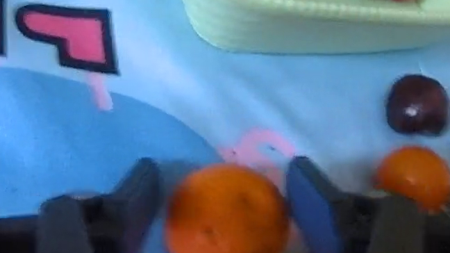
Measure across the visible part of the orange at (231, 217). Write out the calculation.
True size ≈ 3.7 cm
Edges: (166, 249), (280, 193)
Apparent size = √((280 − 166)² + (249 − 193)²) = 127 px
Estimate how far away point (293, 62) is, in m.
0.212
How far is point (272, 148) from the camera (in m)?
0.187
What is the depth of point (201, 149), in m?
0.176
